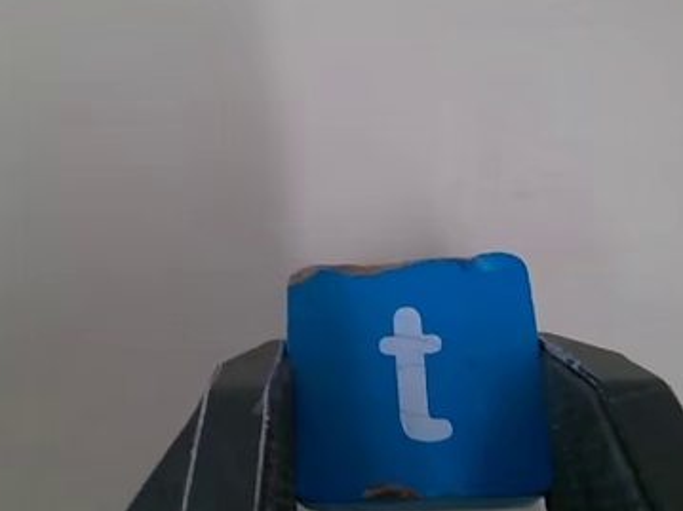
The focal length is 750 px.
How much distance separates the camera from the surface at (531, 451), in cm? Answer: 8.9
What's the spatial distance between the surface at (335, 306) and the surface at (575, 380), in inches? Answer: 1.2
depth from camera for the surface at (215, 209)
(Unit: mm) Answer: 114
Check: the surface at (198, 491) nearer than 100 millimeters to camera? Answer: yes
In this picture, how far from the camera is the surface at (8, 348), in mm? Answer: 108
